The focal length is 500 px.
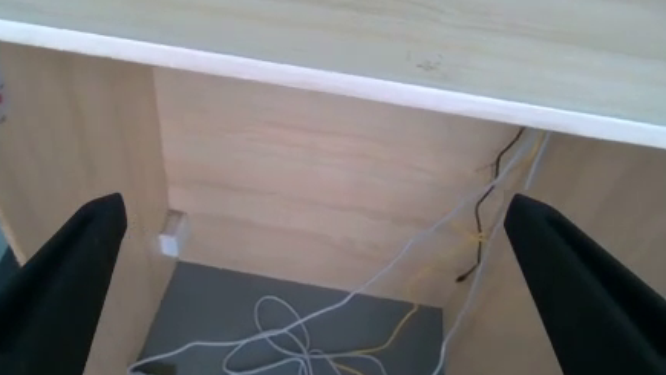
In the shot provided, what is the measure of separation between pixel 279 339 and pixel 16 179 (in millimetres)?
787

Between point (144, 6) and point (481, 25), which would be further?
point (481, 25)

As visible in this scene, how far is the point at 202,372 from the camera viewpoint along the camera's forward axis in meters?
1.139

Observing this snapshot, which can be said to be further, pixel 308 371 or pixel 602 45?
pixel 308 371

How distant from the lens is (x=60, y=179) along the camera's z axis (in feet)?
2.217

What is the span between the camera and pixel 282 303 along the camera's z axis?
128.4 centimetres

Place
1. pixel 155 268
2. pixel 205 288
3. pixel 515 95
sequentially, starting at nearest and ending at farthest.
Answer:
pixel 515 95
pixel 155 268
pixel 205 288

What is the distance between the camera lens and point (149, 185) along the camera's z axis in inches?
40.27

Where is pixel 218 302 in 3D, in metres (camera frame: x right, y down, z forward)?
(-0.290, 0.293, 1.265)

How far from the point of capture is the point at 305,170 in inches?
42.30

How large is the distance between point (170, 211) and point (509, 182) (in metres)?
0.733

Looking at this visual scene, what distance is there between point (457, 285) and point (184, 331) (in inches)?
26.57

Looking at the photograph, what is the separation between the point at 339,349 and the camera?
122.2 cm

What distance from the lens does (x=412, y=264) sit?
123.2 cm

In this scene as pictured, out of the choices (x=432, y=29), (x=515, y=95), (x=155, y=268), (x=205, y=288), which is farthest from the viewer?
(x=205, y=288)

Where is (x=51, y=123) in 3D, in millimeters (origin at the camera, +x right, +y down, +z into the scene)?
(-360, -83, 634)

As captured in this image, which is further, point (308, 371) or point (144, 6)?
point (308, 371)

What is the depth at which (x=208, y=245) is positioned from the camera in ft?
4.173

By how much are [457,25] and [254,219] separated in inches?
32.16

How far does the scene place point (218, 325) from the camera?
122.2cm

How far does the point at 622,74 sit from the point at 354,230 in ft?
2.601

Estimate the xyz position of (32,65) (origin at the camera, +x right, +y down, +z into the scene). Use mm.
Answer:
(-348, -142, 577)

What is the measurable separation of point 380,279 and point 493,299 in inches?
13.06
